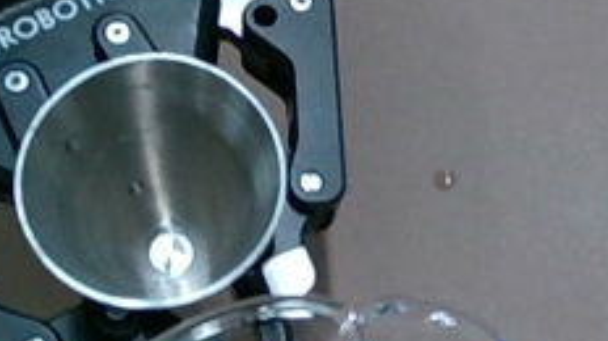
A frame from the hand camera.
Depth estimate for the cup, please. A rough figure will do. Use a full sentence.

The cup lies at roughly 185 mm from the camera.

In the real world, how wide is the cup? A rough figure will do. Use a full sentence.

For the cup, the width is 45 mm.

